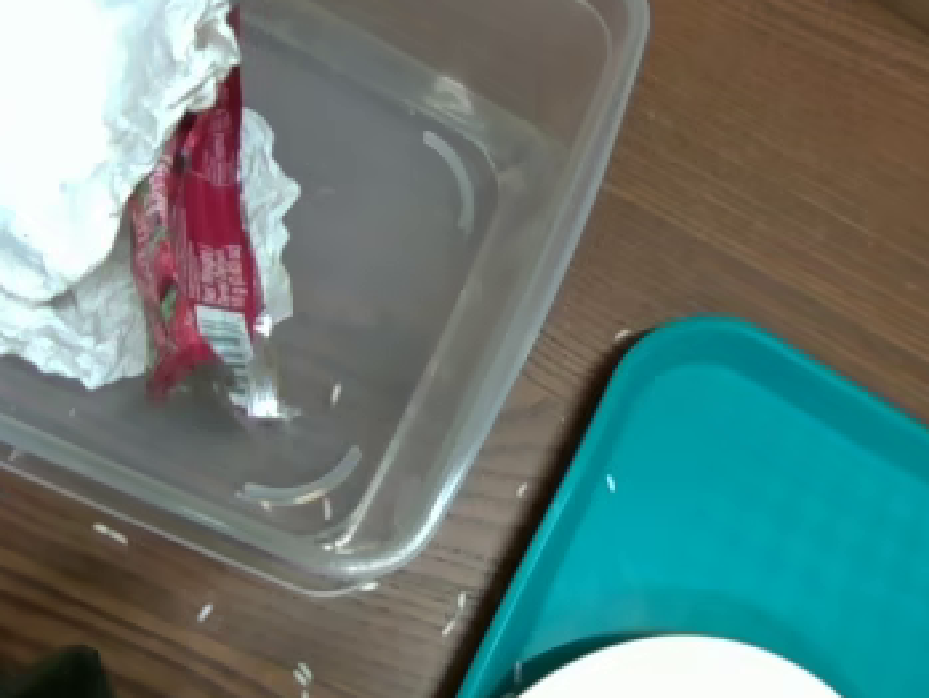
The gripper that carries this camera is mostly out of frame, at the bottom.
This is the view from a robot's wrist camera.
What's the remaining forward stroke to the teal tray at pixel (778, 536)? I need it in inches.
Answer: 7.8
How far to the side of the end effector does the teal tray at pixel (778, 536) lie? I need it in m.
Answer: 0.094 to the right
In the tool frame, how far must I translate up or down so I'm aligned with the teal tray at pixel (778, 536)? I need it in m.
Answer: 0.122 down
